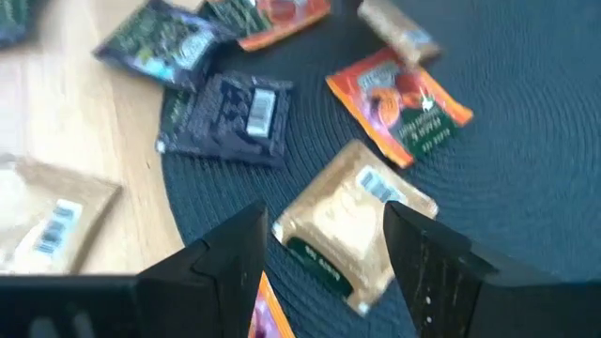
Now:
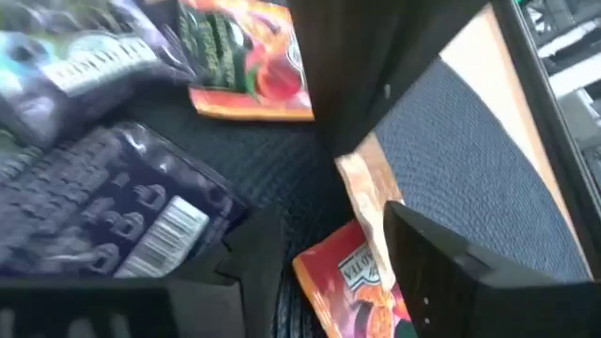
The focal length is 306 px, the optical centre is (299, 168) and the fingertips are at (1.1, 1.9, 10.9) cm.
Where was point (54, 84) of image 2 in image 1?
[185, 68]
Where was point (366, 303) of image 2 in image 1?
[375, 100]
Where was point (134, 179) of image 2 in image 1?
[234, 91]
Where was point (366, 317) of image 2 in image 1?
[377, 106]
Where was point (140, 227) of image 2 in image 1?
[246, 109]
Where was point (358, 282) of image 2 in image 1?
[371, 86]
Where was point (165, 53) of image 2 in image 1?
[217, 31]
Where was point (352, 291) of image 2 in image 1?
[366, 91]
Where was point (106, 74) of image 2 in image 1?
[199, 53]
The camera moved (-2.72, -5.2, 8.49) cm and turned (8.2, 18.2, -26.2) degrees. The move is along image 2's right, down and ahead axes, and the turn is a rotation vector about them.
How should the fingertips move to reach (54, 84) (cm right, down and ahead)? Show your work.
In image 1: (185, 68)
Lens distortion: small
Without the rotation = (185, 68) rotated by (-8.2, -18.2, 26.2) degrees = (126, 35)
Disparity in x = 126 - 54 = 72 px
Pixels from centre = 126 - 299 = -173 px
Depth = (focal length · move right - pixels from centre · move ahead) / disparity = (306 · (-2.72) - (-173) · 8.49) / 72 = (-832.32 - (-1468.77)) / 72 = 636.45 / 72 = 8.8 cm
Right of the camera = (x - centre x) · depth / focal length = (54 - 299) · 8.8 / 306 = -7.0 cm
Down from the camera = (y - centre y) · depth / focal length = (84 - 168) · 8.8 / 306 = -2.4 cm
From the fingertips = (right, down, depth) - fingertips = (-7.0, -2.4, 8.8) - (1.1, 1.9, 10.9) = (-8.1, -4.3, -2.1) cm
Between the fingers? no
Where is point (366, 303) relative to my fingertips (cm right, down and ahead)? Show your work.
In image 1: (375, 100)
Lens distortion: small
Without the rotation = (375, 100) rotated by (-8.2, -18.2, 26.2) degrees = (290, 162)
Disparity in y = 162 - 303 = -141 px
Pixels from centre = 162 - 168 = -6 px
Depth = (focal length · move down - pixels from centre · move ahead) / disparity = (306 · (-5.2) - (-6) · 8.49) / (-141) = (-1591.2 - (-50.94)) / (-141) = -1540.26 / (-141) = 10.9 cm
Right of the camera = (x - centre x) · depth / focal length = (366 - 299) · 10.9 / 306 = 2.4 cm
Down from the camera = (y - centre y) · depth / focal length = (303 - 168) · 10.9 / 306 = 4.8 cm
From the fingertips = (right, down, depth) - fingertips = (2.4, 4.8, 10.9) - (1.1, 1.9, 10.9) = (1.3, 2.9, 0.0) cm
Between the fingers? no
